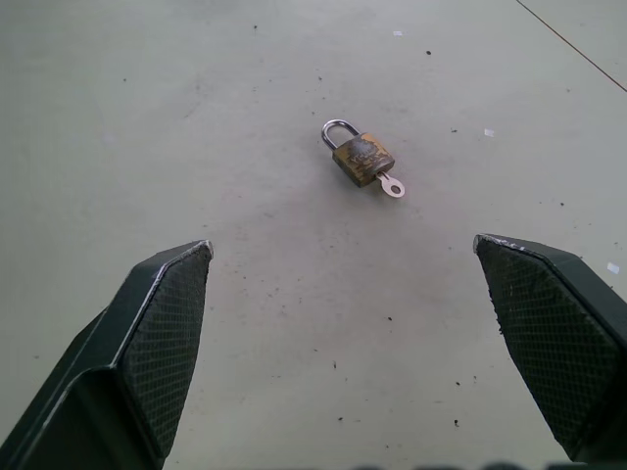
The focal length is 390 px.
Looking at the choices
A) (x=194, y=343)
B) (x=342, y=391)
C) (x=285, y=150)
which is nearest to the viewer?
(x=194, y=343)

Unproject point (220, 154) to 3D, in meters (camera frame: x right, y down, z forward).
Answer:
(-0.048, -0.044, 0.213)

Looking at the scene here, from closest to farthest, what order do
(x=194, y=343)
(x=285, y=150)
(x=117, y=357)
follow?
(x=117, y=357), (x=194, y=343), (x=285, y=150)

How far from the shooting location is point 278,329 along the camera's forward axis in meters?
0.166

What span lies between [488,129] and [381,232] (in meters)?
0.098

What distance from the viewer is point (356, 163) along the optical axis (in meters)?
0.198

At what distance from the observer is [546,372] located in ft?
0.239

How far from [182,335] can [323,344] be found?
93 mm

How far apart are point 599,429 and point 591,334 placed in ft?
0.051

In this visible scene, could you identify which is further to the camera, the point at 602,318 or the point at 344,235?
the point at 344,235

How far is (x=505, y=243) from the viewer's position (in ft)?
0.291

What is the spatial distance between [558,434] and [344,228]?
13.2 centimetres

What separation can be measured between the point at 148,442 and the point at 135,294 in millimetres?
25

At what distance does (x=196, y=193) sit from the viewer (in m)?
0.201

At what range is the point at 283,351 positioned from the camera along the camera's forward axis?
160 millimetres

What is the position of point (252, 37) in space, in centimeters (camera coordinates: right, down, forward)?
(-3.8, -13.3, 25.9)

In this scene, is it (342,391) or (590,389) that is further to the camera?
(342,391)

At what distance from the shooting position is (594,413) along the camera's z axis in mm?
62

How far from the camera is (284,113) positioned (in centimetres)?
22.7

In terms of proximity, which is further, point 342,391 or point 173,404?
point 342,391

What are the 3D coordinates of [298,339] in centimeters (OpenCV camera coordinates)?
(-0.4, 4.4, 16.3)

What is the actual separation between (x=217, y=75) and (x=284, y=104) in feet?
0.160

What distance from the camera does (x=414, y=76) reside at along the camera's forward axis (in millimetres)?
243
